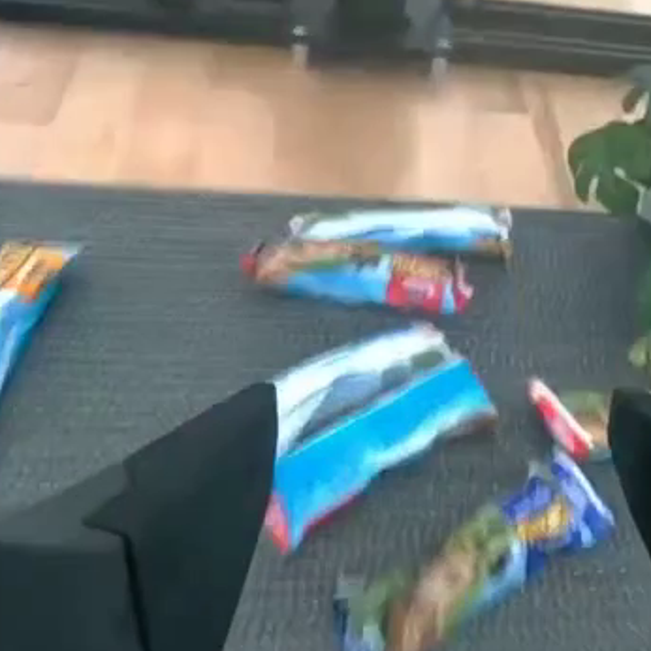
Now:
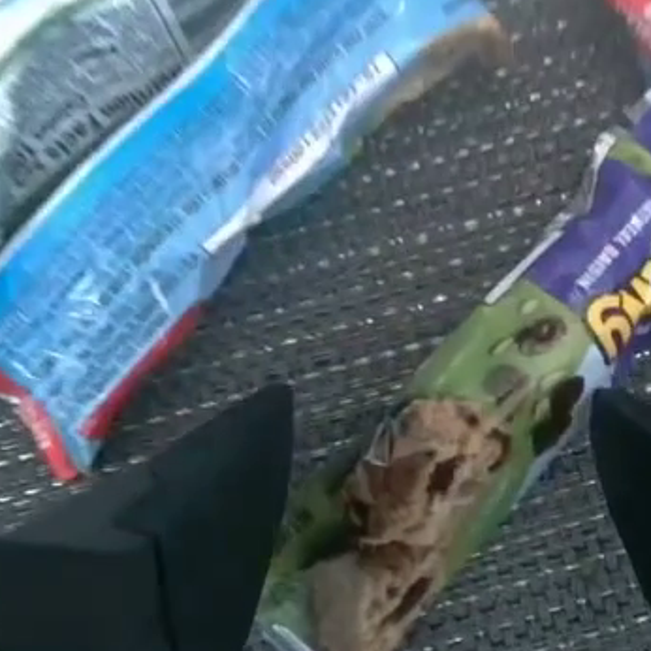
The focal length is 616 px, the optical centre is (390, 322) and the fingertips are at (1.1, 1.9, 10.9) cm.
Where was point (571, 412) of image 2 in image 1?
[505, 566]
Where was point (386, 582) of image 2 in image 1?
[419, 615]
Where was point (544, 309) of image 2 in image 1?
[501, 522]
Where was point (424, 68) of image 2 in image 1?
[467, 425]
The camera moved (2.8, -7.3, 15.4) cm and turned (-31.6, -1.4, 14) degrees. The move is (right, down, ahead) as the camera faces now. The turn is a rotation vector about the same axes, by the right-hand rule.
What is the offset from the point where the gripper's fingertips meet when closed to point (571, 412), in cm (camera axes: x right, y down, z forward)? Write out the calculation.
Same point in image 1: (505, 566)
Lens distortion: small
With the camera's turn undone = (505, 566) rotated by (31.6, 1.4, -14) degrees = (528, 182)
Disparity in y = 182 - 412 = -230 px
Pixels from centre = 182 - 322 = -140 px
Depth = (focal length · move down - pixels from centre · move ahead) / disparity = (616 · (-7.3) - (-140) · 15.4) / (-230) = (-4496.8 - (-2156)) / (-230) = -2340.8 / (-230) = 10.2 cm
Right of the camera = (x - centre x) · depth / focal length = (571 - 390) · 10.2 / 616 = 3.0 cm
Down from the camera = (y - centre y) · depth / focal length = (412 - 322) · 10.2 / 616 = 1.5 cm
Offset = (right, down, depth) - fingertips = (3.0, 1.5, 10.2) - (1.1, 1.9, 10.9) = (1.9, -0.4, -0.7) cm
Between the fingers? yes
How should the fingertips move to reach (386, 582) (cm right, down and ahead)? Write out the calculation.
Same point in image 1: (419, 615)
Lens distortion: small
With the camera's turn undone = (419, 615) rotated by (31.6, 1.4, -14) degrees = (455, 243)
Disparity in y = 243 - 582 = -339 px
Pixels from centre = 243 - 322 = -79 px
Depth = (focal length · move down - pixels from centre · move ahead) / disparity = (616 · (-7.3) - (-79) · 15.4) / (-339) = (-4496.8 - (-1216.6)) / (-339) = -3280.2 / (-339) = 9.7 cm
Right of the camera = (x - centre x) · depth / focal length = (386 - 390) · 9.7 / 616 = -0.1 cm
Down from the camera = (y - centre y) · depth / focal length = (582 - 322) · 9.7 / 616 = 4.1 cm
Offset = (right, down, depth) - fingertips = (-0.1, 4.1, 9.7) - (1.1, 1.9, 10.9) = (-1.2, 2.2, -1.2) cm
Between the fingers? maybe
